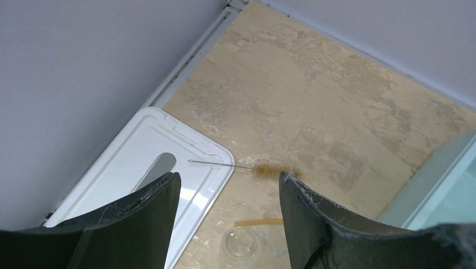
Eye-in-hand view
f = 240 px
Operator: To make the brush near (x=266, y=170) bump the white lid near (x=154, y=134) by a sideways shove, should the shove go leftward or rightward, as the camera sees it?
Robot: Leftward
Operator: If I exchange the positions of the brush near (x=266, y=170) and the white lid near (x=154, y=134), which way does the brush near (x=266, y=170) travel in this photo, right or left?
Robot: Left
